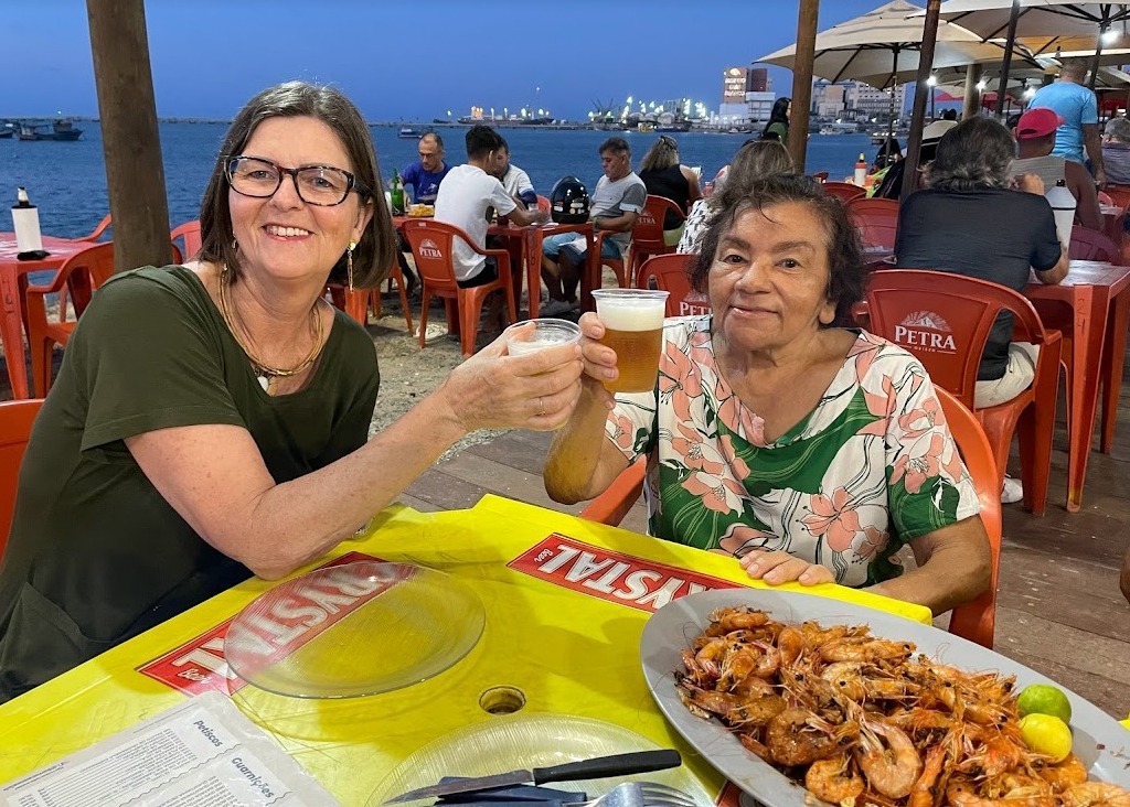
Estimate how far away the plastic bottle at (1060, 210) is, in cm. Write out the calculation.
Edges: (1049, 188), (1068, 248)
True size ≈ 31.9 cm
Apparent size = √((1068 − 1049)² + (248 − 188)²) = 63 px
Focal length ≈ 790 px
Depth = focal length × true size / apparent size = 790 × 31.9 / 63 = 400.0 cm
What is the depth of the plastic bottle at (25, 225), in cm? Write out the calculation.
Edges: (20, 186), (31, 253)
True size ≈ 39.1 cm
Apparent size = √((31 − 20)² + (253 − 186)²) = 68 px
Depth = focal length × true size / apparent size = 790 × 39.1 / 68 = 454.2 cm
